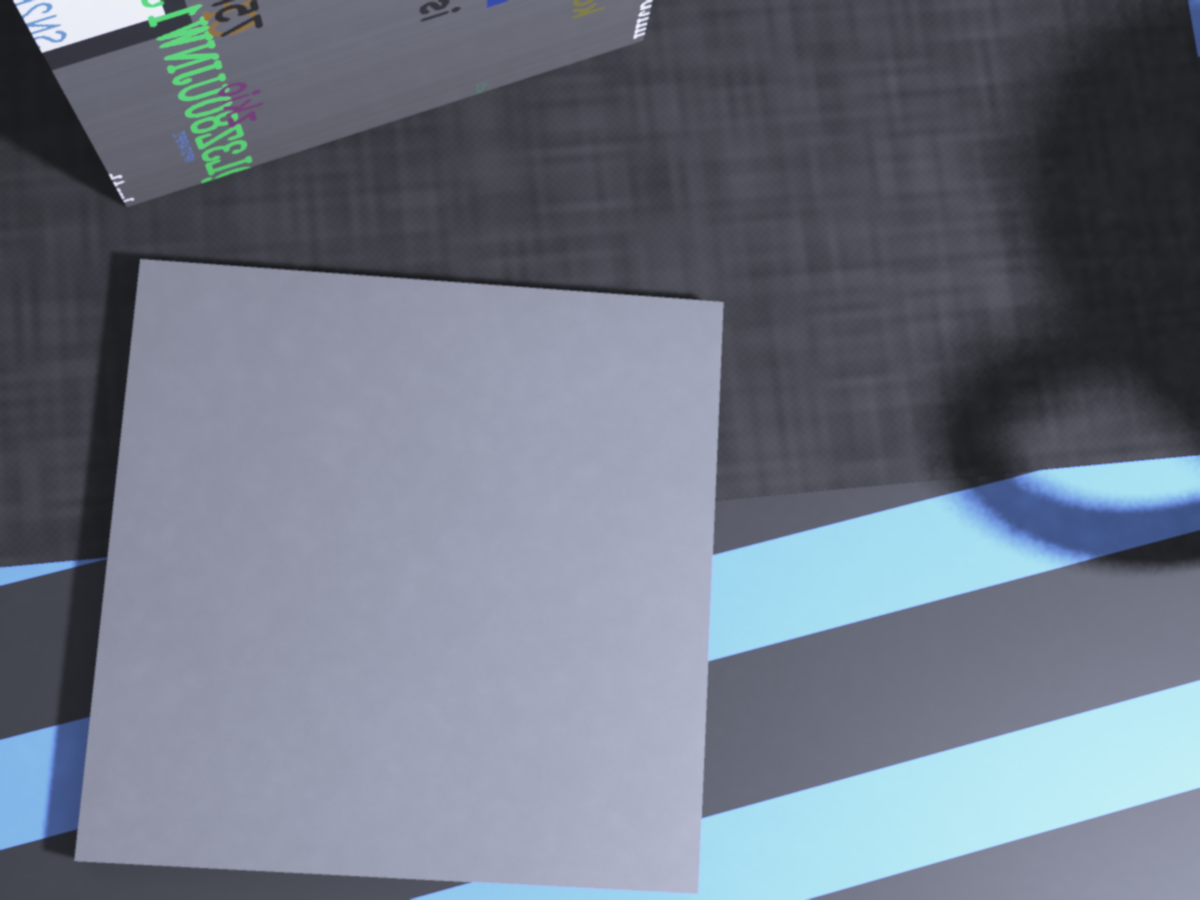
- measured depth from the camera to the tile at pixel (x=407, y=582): 11.7 inches
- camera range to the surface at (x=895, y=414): 12.4 inches
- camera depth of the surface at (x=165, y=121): 11.2 inches
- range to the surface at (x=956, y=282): 12.6 inches
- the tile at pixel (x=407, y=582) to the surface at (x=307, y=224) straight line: 2.6 inches
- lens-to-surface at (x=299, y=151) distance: 12.4 inches
